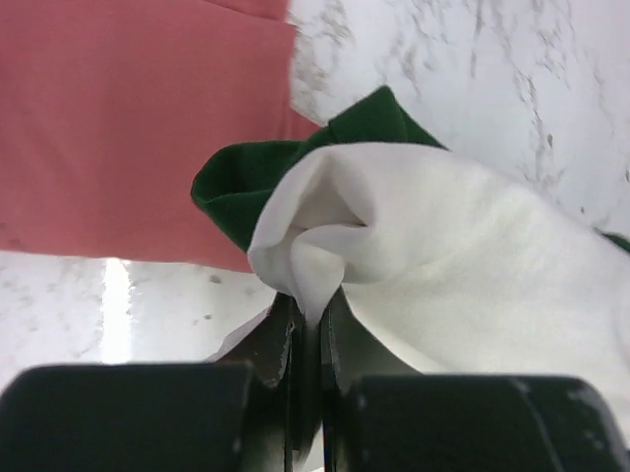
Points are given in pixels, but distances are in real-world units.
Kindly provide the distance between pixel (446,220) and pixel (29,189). 29.3 cm.
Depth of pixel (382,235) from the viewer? 11.0 cm.
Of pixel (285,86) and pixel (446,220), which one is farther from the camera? Pixel (285,86).
